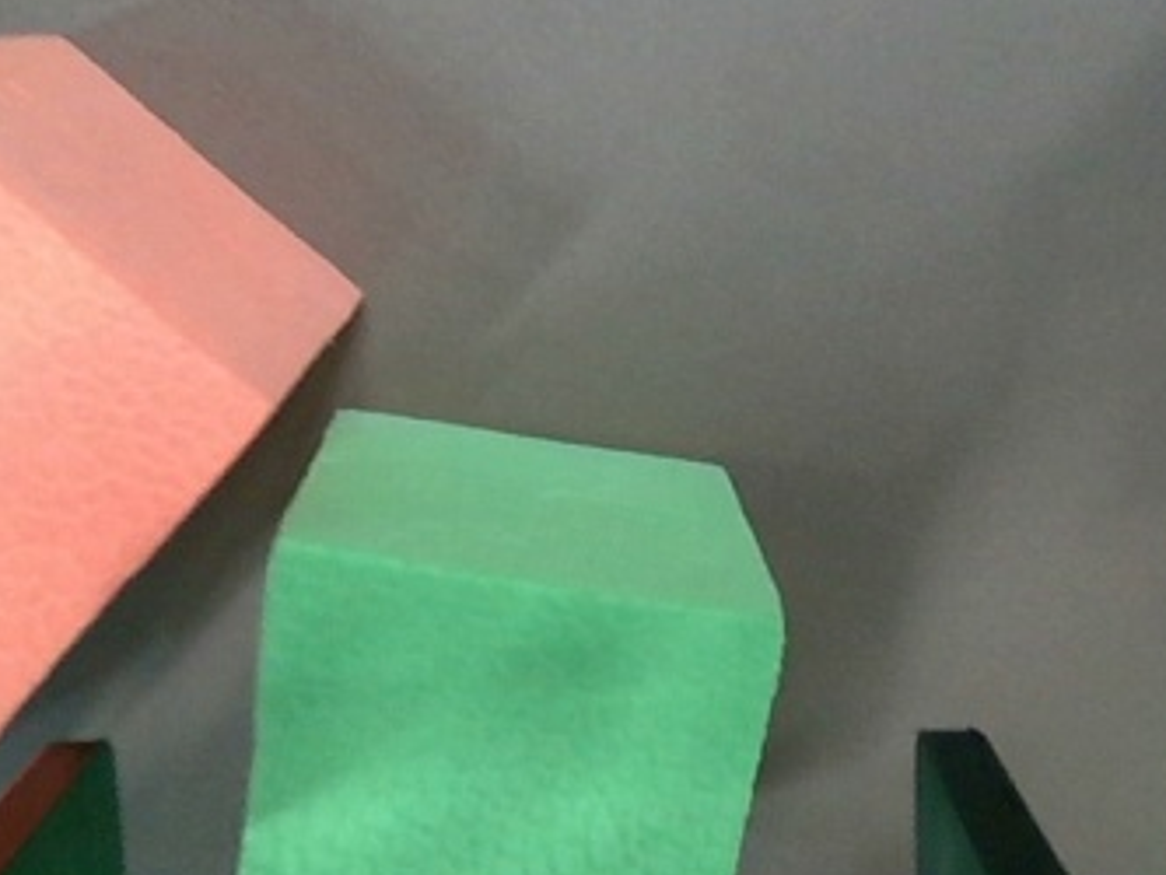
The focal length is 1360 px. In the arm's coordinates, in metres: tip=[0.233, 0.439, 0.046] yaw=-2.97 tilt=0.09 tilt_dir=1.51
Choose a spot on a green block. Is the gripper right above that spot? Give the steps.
Green block: pixel (519, 638)
Where the gripper would land: (520, 750)
Offset right in the picture ≈ 0.001 m
Offset up in the picture ≈ 0.019 m
Picture right, in the arm's axes = (cos(yaw), sin(yaw)) = (cos(-2.97), sin(-2.97)) = (-0.985, -0.171)
Picture up, in the arm's axes = (-sin(yaw), cos(yaw)) = (0.171, -0.985)
Move = offset right · picture right + offset up · picture up = 0.001 · (-0.985, -0.171) + 0.019 · (0.171, -0.985) = (0.002, -0.019) m
New position = tip + move = (0.233, 0.439) + (0.002, -0.019) = (0.235, 0.420) m
Distance to move = √(0.002² + (-0.019)²) = 0.019 m
Lined up (within 0.02 m)? 0.019 < 0.02, so yes
